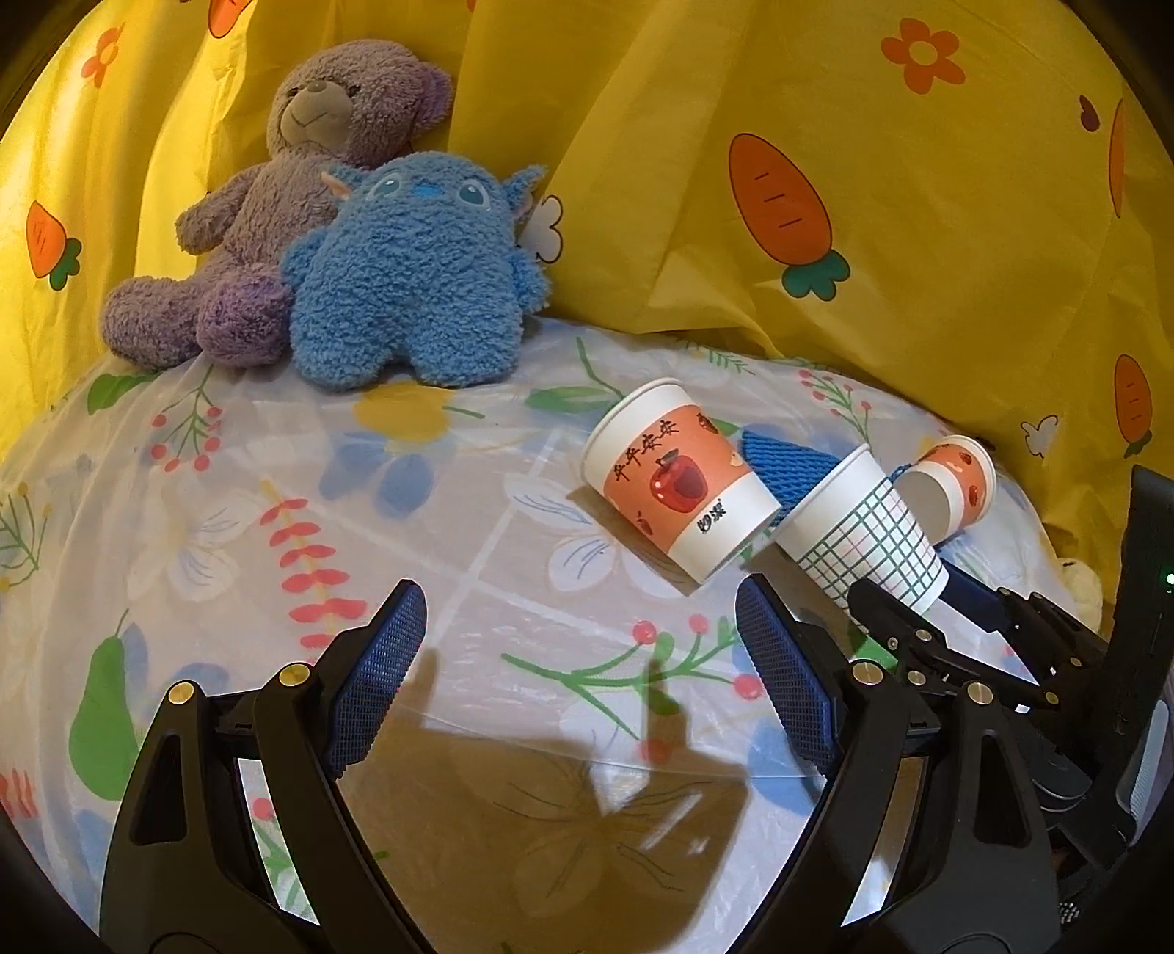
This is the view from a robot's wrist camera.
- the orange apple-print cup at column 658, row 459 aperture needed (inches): 2
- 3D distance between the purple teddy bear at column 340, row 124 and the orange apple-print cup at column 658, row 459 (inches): 16
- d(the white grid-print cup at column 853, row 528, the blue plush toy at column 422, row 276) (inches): 11
